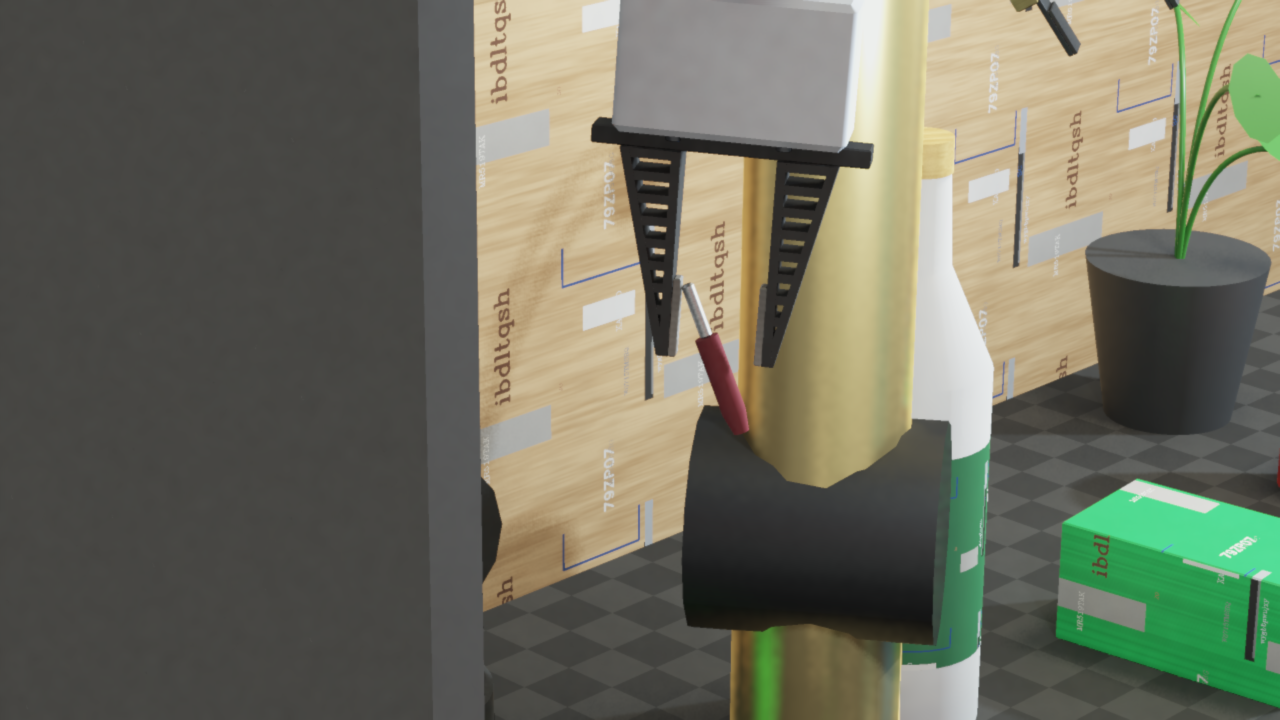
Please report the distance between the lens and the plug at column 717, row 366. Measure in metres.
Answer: 0.95
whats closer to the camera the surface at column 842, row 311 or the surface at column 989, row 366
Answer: surface at column 842, row 311
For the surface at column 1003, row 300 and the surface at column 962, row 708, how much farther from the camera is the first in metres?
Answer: 0.95
